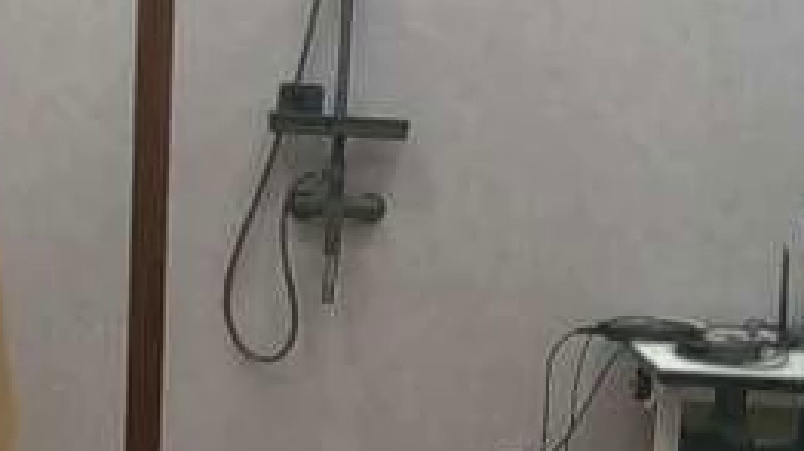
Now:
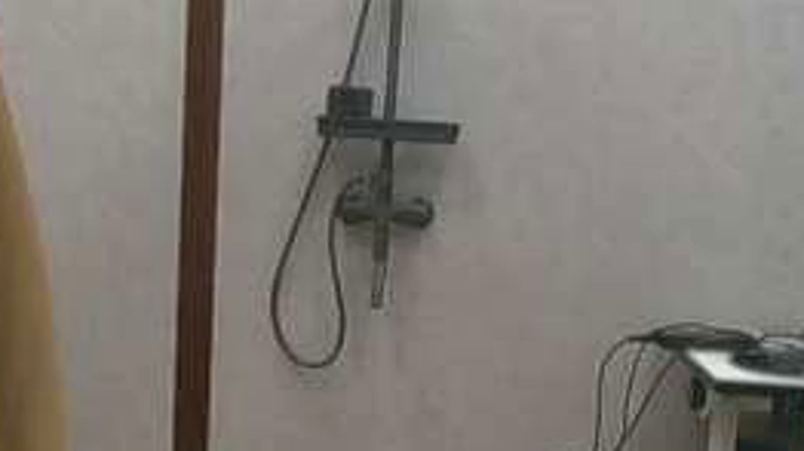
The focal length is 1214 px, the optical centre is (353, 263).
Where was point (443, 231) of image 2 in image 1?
[394, 226]
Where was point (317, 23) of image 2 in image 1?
[268, 20]
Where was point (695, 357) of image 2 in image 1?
[640, 348]
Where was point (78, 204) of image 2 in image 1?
[30, 200]
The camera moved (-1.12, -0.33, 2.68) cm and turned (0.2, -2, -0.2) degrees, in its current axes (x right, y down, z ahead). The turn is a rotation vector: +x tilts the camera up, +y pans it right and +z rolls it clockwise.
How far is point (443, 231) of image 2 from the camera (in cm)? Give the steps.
Match in image 1: (394, 226)
Lens distortion: small
Corrected for the turn = (394, 226) rotated by (-0.2, 2, 0.2) degrees = (437, 230)
Disparity in x = 437 - 443 = -6 px, too small to triangulate
Estimated depth ~ 249.3 cm
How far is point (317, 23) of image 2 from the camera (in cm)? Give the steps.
Match in image 1: (268, 20)
Lens distortion: small
Corrected for the turn = (268, 20) rotated by (-0.2, 2, 0.2) degrees = (311, 25)
Disparity in x = 311 - 317 = -6 px, too small to triangulate
Estimated depth ~ 247.0 cm
